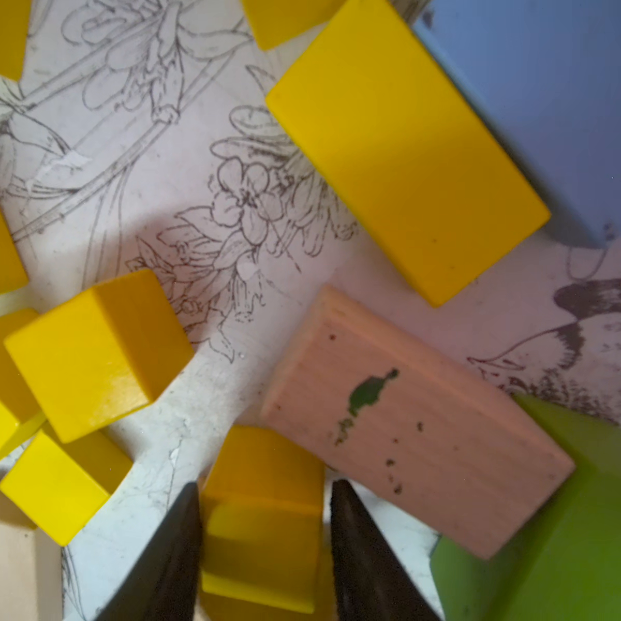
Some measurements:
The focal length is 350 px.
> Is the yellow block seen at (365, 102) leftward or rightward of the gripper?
right
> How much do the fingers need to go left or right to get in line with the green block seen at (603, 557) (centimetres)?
right 7.0
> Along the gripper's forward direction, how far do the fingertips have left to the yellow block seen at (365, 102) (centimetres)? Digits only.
2.3
